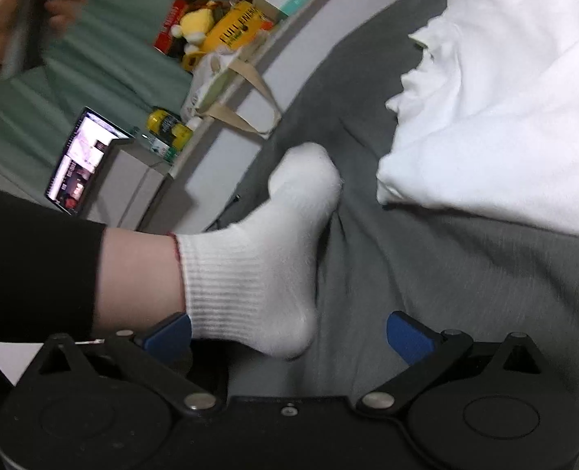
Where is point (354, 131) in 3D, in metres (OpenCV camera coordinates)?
(0.066, -0.107, 0.295)

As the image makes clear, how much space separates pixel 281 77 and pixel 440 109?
628 millimetres

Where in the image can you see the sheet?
[447, 286]

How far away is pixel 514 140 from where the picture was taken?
0.368 feet

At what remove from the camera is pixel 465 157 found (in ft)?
0.452

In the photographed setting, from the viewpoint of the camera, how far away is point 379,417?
0.051 metres

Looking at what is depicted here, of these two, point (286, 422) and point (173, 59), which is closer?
point (286, 422)

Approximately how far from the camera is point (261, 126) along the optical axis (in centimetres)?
69.4

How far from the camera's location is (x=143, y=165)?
0.560m

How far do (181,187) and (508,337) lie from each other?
2.244 feet

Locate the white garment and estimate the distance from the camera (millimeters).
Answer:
(508, 103), 123 millimeters

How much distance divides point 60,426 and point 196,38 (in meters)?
1.228

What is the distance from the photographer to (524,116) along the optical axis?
0.111 meters

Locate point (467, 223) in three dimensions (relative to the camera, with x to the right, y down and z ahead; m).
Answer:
(0.085, -0.006, 0.127)

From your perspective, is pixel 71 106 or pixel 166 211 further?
pixel 71 106

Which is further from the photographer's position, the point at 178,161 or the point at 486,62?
the point at 178,161

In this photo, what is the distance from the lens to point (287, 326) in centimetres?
21.6

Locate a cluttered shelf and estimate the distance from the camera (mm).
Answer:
(243, 14), 904 mm

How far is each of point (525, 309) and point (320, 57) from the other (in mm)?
837

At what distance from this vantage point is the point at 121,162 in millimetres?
541
